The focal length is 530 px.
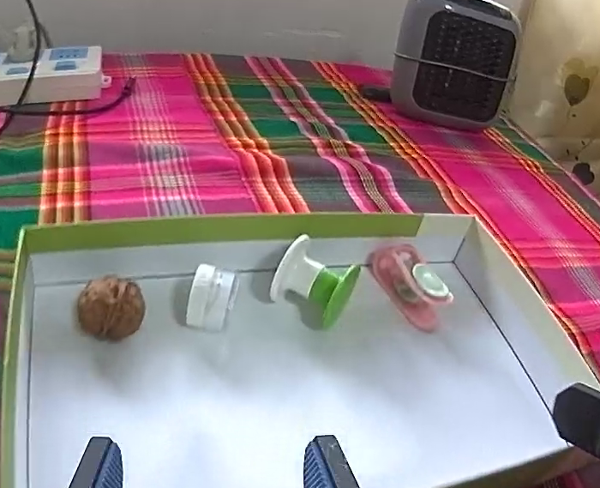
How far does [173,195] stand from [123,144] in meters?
0.07

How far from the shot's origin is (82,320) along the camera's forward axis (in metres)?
0.20

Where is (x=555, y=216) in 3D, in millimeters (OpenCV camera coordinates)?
(218, -29, 413)

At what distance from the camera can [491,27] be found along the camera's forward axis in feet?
1.44

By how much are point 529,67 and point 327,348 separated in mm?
686

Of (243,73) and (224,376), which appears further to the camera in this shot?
(243,73)

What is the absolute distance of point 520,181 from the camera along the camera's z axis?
0.45 m

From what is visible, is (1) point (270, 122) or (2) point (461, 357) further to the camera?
(1) point (270, 122)

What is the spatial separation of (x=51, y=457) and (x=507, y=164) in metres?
0.45

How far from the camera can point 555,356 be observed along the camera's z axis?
0.771 ft

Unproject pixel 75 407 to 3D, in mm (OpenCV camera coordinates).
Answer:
(-86, 63, 184)

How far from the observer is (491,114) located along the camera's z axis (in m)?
0.49

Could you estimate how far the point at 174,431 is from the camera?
18.6 centimetres

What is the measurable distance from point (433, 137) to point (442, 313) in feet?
0.81

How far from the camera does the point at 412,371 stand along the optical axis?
23.9cm

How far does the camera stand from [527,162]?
0.49m

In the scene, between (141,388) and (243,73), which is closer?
(141,388)
